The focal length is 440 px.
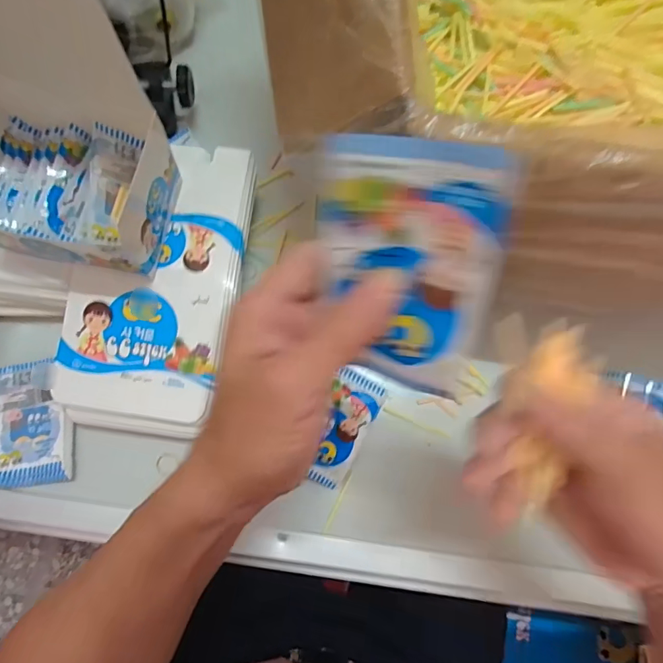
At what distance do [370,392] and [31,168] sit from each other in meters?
0.349

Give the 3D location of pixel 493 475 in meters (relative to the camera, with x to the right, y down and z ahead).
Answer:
(0.085, 0.078, 0.247)

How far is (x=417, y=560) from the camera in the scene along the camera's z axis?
407 mm

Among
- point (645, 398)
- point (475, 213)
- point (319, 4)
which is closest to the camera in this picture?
point (475, 213)

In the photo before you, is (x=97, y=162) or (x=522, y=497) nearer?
(x=522, y=497)

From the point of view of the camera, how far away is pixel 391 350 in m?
0.200

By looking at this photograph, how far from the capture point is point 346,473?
0.398 m

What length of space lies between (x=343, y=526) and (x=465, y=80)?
1.276 ft

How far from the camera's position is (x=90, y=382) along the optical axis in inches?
14.87

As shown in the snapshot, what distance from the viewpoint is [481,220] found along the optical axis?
0.162 meters

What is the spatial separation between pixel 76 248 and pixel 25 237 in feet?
0.126

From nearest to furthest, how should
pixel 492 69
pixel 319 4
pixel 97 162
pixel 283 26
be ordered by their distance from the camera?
1. pixel 319 4
2. pixel 283 26
3. pixel 97 162
4. pixel 492 69

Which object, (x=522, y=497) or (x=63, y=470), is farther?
(x=63, y=470)

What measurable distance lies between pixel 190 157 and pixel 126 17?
0.195 metres

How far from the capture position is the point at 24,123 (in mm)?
357

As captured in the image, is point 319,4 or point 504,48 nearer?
point 319,4

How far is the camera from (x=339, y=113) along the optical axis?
278 millimetres

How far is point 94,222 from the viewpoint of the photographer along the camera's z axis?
32.6cm

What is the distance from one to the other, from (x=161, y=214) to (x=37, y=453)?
0.789ft

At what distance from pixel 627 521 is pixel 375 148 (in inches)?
8.09

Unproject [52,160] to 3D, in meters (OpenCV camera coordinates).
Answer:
(-0.229, -0.139, 0.345)

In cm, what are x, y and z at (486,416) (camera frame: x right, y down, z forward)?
(8.0, 4.6, 24.5)

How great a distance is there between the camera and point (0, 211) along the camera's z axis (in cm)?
33.9
